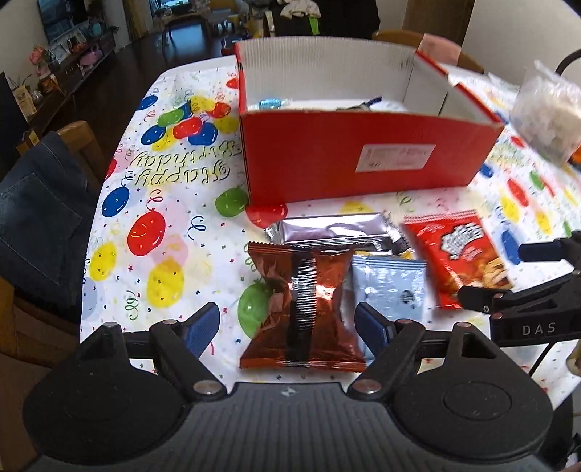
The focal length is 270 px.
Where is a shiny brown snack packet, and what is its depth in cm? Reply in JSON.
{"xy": [303, 332], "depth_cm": 16.5}
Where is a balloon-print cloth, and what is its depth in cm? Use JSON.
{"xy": [174, 225], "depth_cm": 25.8}
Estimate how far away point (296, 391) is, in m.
0.059
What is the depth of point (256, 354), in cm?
17.3
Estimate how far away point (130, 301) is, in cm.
21.5
